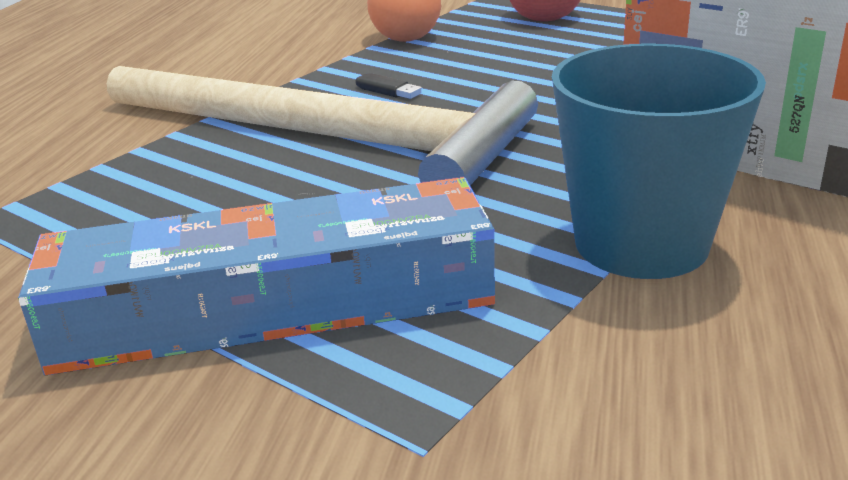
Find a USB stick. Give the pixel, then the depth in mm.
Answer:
(387,86), 586 mm

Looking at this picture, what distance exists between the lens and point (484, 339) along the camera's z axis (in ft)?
1.161

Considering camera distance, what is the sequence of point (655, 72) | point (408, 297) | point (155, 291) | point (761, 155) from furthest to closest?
point (761, 155) > point (655, 72) > point (408, 297) > point (155, 291)

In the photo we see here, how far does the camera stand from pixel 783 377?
32.6 cm

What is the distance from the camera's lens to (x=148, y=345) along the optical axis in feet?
1.145

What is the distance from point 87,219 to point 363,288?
18.4 centimetres

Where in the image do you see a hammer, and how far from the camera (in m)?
(344, 116), 0.514 m

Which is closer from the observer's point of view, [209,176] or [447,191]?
[447,191]

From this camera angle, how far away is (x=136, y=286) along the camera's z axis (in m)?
0.335

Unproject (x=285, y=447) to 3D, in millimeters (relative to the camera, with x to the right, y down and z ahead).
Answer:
(-48, 72, 307)

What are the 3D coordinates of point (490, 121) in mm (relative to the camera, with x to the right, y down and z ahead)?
(36, -64, 482)

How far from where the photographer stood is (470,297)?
0.369 metres

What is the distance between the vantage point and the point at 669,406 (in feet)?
1.036

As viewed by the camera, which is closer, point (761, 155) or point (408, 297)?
point (408, 297)

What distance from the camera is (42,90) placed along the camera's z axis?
0.635 m

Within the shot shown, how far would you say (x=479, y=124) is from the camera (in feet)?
1.560

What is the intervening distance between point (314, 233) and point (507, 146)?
0.615ft

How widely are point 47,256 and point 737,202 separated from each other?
1.051 ft

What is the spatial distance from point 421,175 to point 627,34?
136 mm
